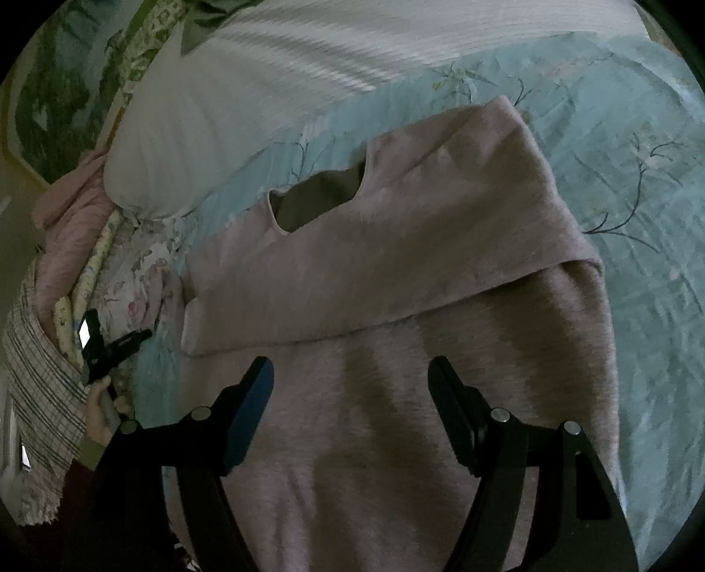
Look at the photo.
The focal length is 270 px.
Query: Guess how far the pale pink sweater @ x=396, y=281 is from the lens.
(a) 6.9 cm (b) 11.6 cm (c) 19.5 cm (d) 32.9 cm
Result: (c)
Query: Distance between the pale pink sweater @ x=396, y=281 and the striped white pillow @ x=273, y=75 please
(a) 79.2 cm (b) 45.0 cm
Result: (b)
Query: Okay, the point at x=287, y=236 versus the point at x=315, y=472: which one's closer to the camera?
(a) the point at x=287, y=236 (b) the point at x=315, y=472
Result: (b)
